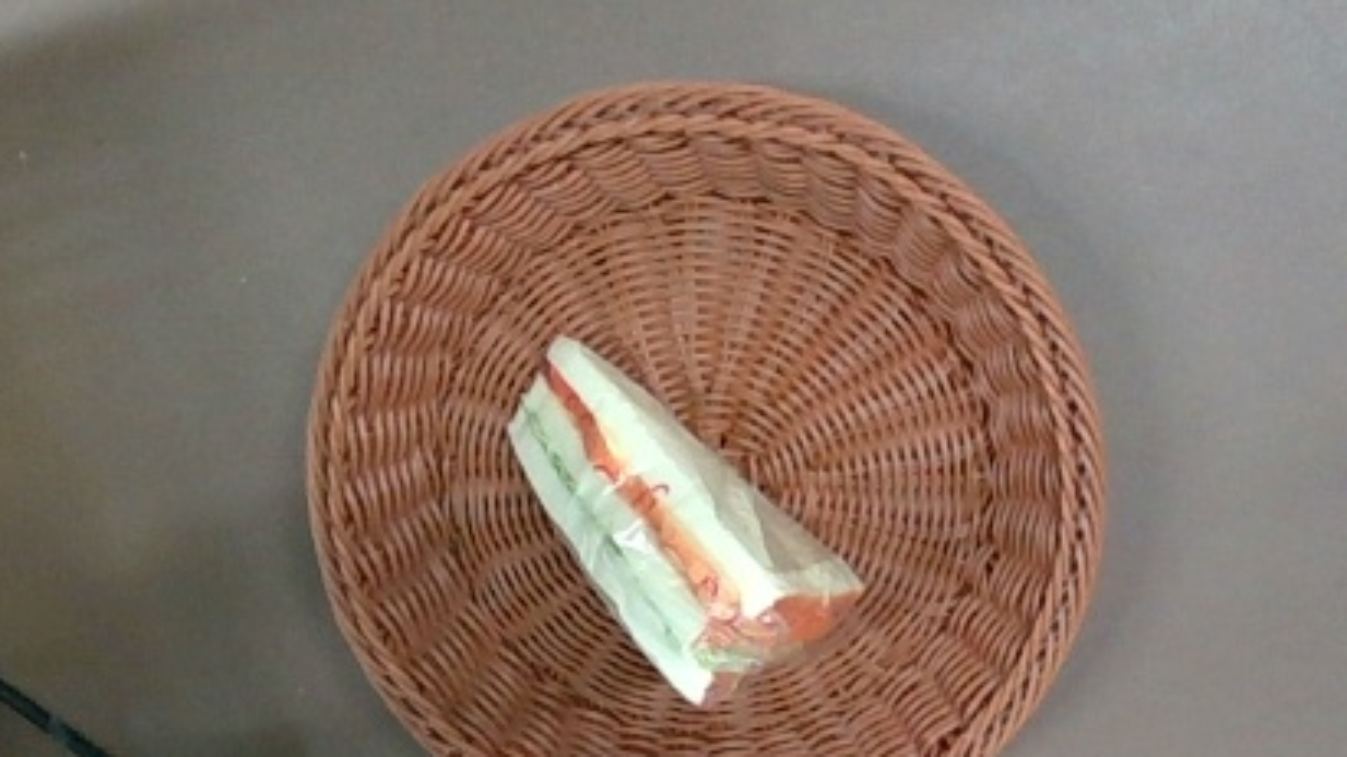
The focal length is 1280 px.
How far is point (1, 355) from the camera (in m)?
0.508
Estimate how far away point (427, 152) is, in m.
0.485
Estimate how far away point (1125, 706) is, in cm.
53.9
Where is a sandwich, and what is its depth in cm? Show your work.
Pixel: (676, 519)
Edge pixels: (597, 594), (717, 455)
Span in the image = sqrt((717 - 597)^2 + (594 - 455)^2) = 184 px
Physical span: about 6.4 cm
Depth = focal length * physical span / span in the image = 1280 * 6.4 / 184 = 44.5 cm
